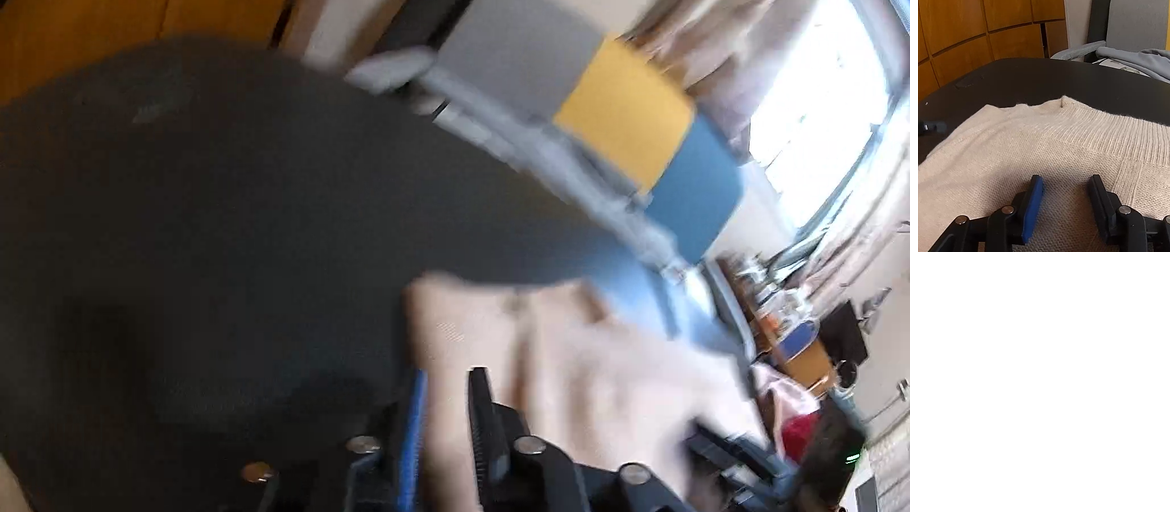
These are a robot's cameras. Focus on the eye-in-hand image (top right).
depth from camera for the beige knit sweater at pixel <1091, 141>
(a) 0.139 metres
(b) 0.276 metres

a

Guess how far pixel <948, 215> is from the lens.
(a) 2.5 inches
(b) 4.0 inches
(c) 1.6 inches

b

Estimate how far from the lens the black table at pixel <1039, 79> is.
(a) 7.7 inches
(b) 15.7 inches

b

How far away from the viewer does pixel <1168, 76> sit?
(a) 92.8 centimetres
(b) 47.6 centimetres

b

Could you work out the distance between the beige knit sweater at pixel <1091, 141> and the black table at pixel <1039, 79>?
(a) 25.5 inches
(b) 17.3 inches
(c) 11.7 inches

c

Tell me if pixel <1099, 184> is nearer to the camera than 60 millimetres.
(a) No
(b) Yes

a

